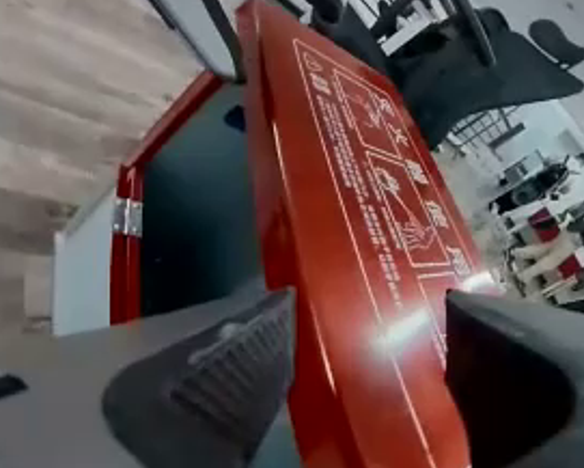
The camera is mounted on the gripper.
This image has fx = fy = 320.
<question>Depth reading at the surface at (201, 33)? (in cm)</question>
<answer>13.3</answer>
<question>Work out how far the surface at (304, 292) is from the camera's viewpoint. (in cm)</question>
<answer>13.5</answer>
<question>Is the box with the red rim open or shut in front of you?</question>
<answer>The box is open.</answer>
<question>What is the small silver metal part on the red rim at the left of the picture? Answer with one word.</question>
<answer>Hinge</answer>
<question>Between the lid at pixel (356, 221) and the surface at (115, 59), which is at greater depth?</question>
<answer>surface at (115, 59)</answer>
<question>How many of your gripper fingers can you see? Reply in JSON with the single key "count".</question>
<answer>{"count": 2}</answer>
